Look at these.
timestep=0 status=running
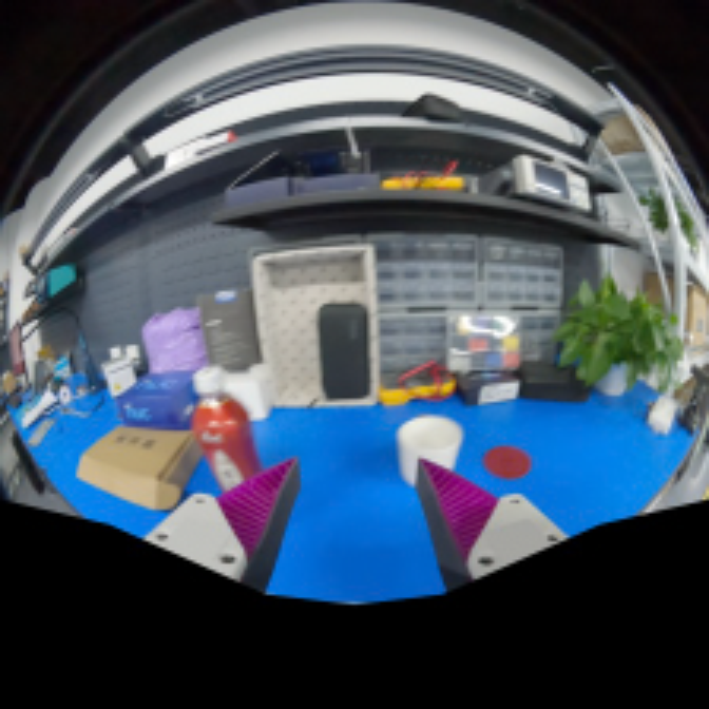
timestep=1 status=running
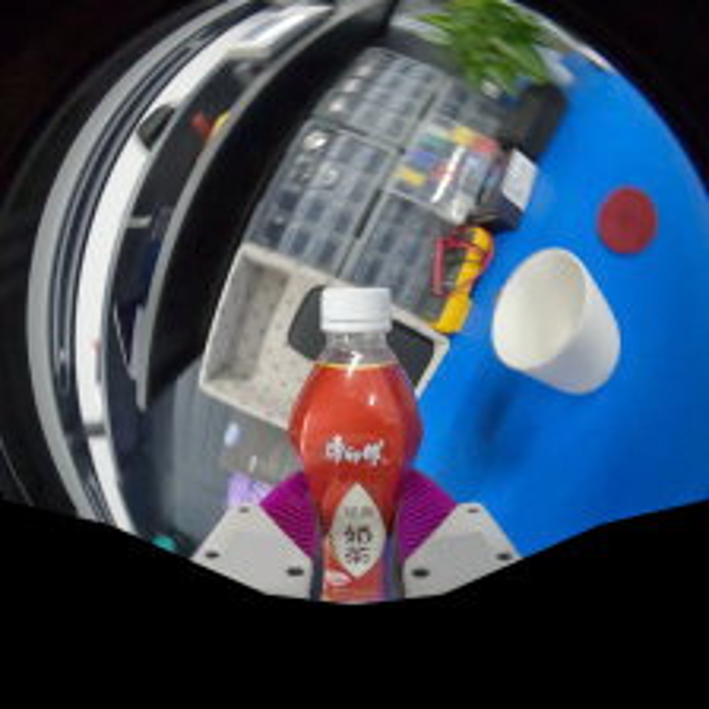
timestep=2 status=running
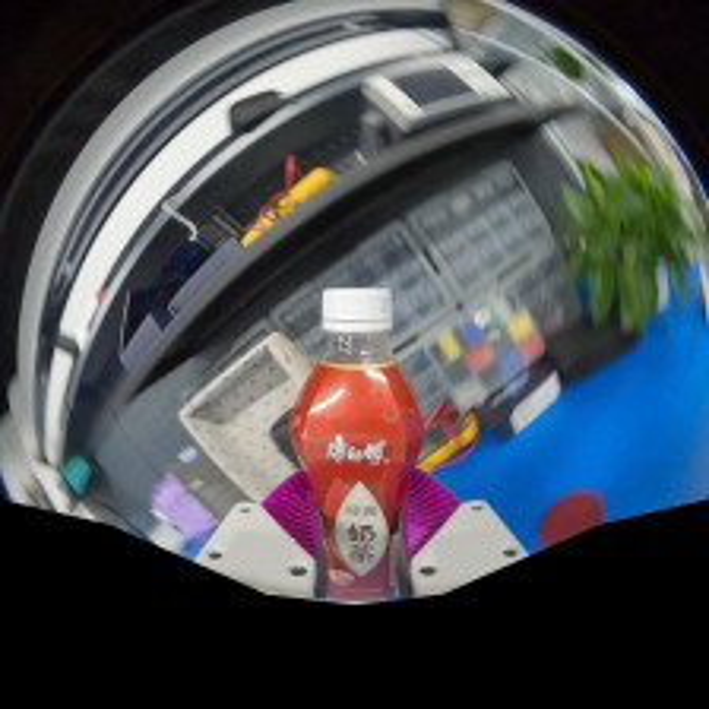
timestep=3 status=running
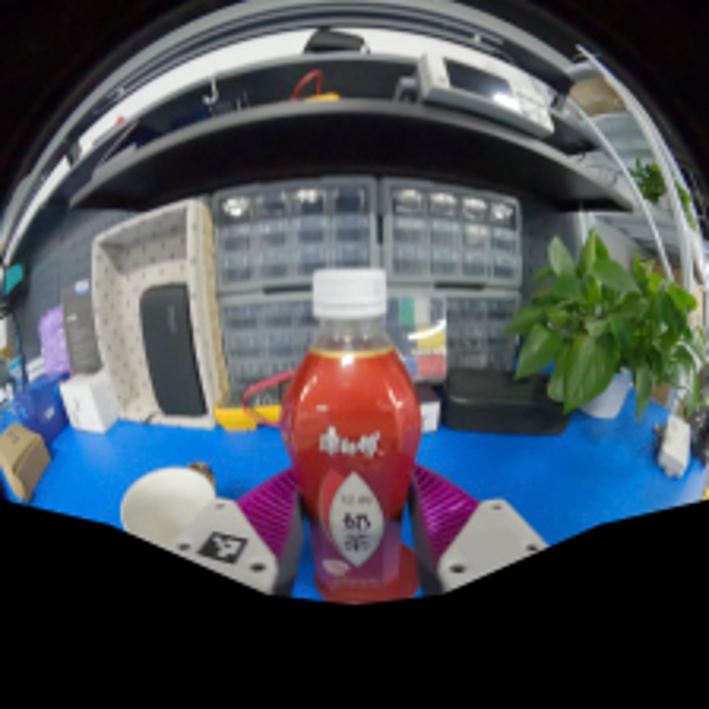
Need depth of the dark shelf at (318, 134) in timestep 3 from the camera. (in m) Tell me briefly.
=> 0.310 m from the camera.
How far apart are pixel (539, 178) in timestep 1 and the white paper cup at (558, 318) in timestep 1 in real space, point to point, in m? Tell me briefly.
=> It's about 0.290 m.
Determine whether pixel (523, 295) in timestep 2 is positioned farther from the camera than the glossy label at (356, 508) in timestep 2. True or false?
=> True
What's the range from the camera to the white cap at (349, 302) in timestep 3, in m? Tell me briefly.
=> Estimated at 0.100 m.
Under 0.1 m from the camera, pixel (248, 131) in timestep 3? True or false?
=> False
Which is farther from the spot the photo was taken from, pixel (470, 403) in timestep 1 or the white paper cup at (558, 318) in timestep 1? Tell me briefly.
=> The more distant is pixel (470, 403) in timestep 1.
